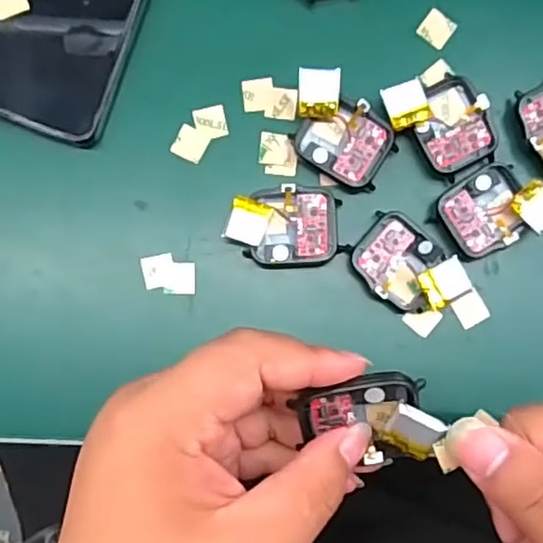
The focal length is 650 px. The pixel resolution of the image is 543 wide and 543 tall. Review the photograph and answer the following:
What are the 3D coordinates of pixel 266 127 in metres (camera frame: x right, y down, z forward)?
(-0.002, -0.071, 0.332)

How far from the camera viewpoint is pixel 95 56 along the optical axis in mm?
327

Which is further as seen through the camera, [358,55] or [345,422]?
[358,55]

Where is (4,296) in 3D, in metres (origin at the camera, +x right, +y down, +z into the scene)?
(-0.132, 0.014, 0.330)

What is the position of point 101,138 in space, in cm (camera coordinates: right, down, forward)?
(-8.2, -6.4, 33.1)

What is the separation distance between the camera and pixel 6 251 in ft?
1.09

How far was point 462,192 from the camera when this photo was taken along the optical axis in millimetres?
320

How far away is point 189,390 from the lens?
19.9 centimetres

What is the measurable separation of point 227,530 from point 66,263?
0.18 meters

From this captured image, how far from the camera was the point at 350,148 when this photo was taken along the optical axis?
323mm

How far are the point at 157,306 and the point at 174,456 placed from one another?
0.464 ft

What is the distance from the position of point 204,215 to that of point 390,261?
95mm

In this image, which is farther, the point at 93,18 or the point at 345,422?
the point at 93,18

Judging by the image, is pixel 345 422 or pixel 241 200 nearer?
pixel 345 422

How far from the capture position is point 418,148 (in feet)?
1.06

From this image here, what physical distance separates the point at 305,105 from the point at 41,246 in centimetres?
14.7

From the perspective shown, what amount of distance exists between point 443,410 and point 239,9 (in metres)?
0.23

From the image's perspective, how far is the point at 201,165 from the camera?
0.33m

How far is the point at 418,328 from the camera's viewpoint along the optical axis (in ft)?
1.06

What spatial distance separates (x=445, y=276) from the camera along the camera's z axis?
1.010 feet
